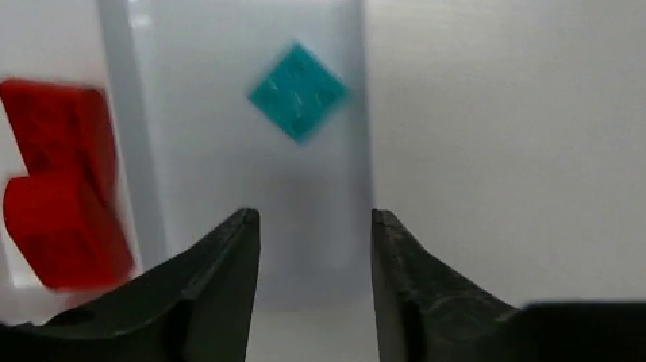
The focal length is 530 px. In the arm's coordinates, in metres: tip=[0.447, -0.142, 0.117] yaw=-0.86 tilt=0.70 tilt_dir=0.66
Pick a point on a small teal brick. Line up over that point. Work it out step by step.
Small teal brick: pixel (299, 95)
Spot straight below the gripper: (315, 159)
Offset right in the picture ≈ -0.006 m
Offset up in the picture ≈ 0.030 m
Picture right, in the arm's axes = (cos(yaw), sin(yaw)) = (cos(-0.86), sin(-0.86)) = (0.652, -0.758)
Picture up, in the arm's axes = (-sin(yaw), cos(yaw)) = (0.758, 0.652)
Move = offset right × picture right + offset up × picture up = -0.006 × (0.652, -0.758) + 0.030 × (0.758, 0.652) = (0.019, 0.024) m
New position = tip + move = (0.447, -0.142) + (0.019, 0.024) = (0.466, -0.118) m
Length of the move = √(0.019² + 0.024²) = 0.031 m
Lined up to begin with (within 0.02 m)? 0.031 ≥ 0.02, so no
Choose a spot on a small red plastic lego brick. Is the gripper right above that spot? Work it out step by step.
Small red plastic lego brick: pixel (68, 237)
Spot straight below the gripper: (315, 159)
Offset right in the picture ≈ -0.101 m
Offset up in the picture ≈ -0.027 m
Picture right, in the arm's axes = (cos(yaw), sin(yaw)) = (cos(-0.86), sin(-0.86)) = (0.652, -0.758)
Picture up, in the arm's axes = (-sin(yaw), cos(yaw)) = (0.758, 0.652)
Move = offset right × picture right + offset up × picture up = -0.101 × (0.652, -0.758) + (-0.027) × (0.758, 0.652) = (-0.086, 0.059) m
New position = tip + move = (0.447, -0.142) + (-0.086, 0.059) = (0.361, -0.083) m
Length of the move = √((-0.086)² + 0.059²) = 0.104 m
Lined up (within 0.02 m)? 0.104 ≥ 0.02, so no
